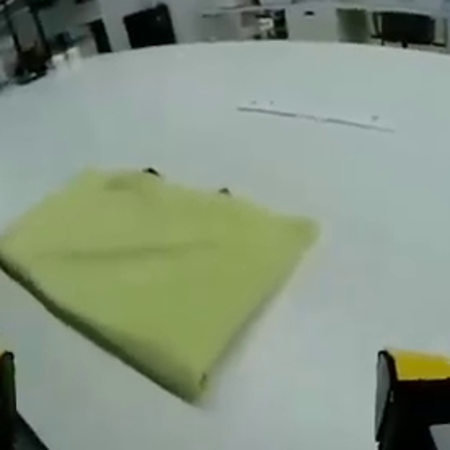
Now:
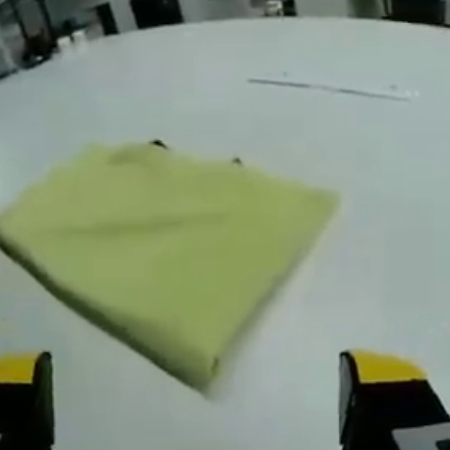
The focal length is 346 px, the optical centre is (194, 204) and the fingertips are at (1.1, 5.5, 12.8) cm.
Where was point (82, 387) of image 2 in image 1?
[80, 397]
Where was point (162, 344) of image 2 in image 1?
[155, 361]
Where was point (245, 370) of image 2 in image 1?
[231, 385]
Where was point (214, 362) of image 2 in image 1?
[202, 378]
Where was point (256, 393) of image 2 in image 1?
[243, 407]
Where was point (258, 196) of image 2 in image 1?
[245, 225]
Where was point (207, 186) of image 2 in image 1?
[197, 214]
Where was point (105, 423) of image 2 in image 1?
[103, 430]
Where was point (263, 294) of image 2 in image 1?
[247, 316]
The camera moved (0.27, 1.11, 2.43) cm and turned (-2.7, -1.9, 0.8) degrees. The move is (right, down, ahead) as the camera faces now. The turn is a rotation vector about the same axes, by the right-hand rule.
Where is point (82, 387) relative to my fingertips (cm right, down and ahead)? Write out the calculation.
In image 1: (80, 397)
Lens distortion: too large to triangulate
Depth by eye: about 21.5 cm
Right of the camera: about -8.1 cm
Down from the camera: about 13.1 cm
Offset = (right, down, depth) - fingertips = (-8.1, 13.1, 21.5) - (1.1, 5.5, 12.8) = (-9.2, 7.6, 8.7) cm
If I closed now, would that point be between the fingertips? no
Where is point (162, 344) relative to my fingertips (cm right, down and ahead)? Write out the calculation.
In image 1: (155, 361)
Lens distortion: too large to triangulate
Depth by eye: about 22.9 cm
Right of the camera: about -2.3 cm
Down from the camera: about 9.9 cm
Offset = (right, down, depth) - fingertips = (-2.3, 9.9, 22.9) - (1.1, 5.5, 12.8) = (-3.4, 4.4, 10.1) cm
If I closed now, would that point be between the fingertips? no
